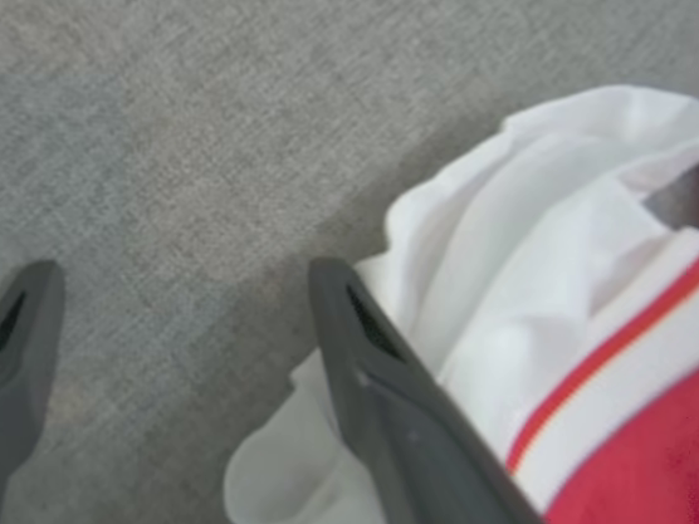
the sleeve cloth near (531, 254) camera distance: 108mm
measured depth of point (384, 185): 124mm
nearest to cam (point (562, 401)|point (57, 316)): point (57, 316)
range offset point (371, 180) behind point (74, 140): 31mm
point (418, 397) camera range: 80mm
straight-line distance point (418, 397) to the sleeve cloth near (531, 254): 39mm
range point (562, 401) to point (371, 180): 52mm
